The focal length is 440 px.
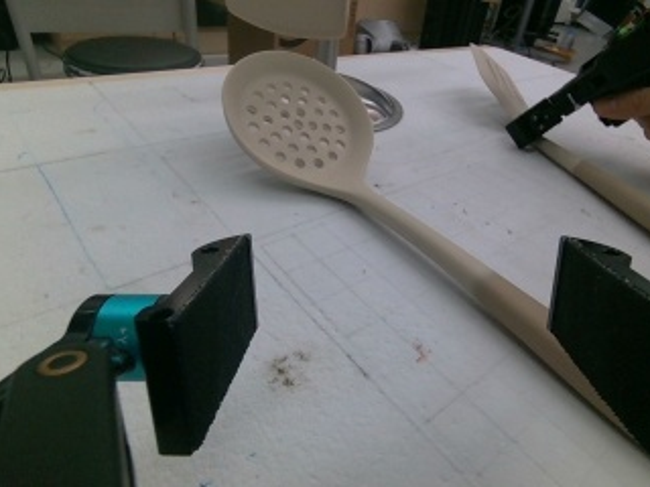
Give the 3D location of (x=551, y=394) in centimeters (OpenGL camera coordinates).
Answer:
(9.1, -6.1, -16.9)

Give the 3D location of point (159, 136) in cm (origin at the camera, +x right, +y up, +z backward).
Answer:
(-11.4, 7.4, -31.5)

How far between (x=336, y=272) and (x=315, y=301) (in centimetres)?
2.3

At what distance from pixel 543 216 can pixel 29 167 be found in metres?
0.32

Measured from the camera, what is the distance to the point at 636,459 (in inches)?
5.86

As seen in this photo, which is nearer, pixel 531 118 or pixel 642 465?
pixel 642 465

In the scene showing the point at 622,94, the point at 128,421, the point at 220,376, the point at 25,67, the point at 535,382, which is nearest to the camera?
the point at 220,376

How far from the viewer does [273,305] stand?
195 millimetres

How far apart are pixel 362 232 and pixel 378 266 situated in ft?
0.10

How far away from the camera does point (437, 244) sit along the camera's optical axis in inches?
8.63

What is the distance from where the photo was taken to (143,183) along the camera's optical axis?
0.869 ft

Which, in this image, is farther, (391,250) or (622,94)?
(622,94)

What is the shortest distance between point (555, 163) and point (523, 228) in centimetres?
12.7

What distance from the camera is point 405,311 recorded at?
0.656ft

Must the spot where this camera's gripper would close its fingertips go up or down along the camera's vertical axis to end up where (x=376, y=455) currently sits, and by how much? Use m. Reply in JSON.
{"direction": "down", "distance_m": 0.064}

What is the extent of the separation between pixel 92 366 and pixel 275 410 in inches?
4.06

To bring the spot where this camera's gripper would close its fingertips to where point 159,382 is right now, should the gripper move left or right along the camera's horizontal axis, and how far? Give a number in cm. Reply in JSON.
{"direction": "left", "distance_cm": 4.6}

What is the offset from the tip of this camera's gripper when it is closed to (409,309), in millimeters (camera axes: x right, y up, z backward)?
(19, -24, -90)

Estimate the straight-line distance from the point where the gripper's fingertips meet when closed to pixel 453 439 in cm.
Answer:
7.8

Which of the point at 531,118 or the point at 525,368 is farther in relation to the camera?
the point at 531,118

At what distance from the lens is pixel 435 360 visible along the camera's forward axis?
17.8 centimetres

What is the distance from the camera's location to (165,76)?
0.42m

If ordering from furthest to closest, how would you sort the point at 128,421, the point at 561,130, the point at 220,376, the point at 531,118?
the point at 561,130, the point at 531,118, the point at 128,421, the point at 220,376

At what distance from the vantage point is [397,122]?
0.39 m

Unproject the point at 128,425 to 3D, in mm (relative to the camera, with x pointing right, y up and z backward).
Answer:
(-61, -57, -142)

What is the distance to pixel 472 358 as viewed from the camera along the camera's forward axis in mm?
181

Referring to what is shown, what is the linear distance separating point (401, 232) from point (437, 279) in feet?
0.11
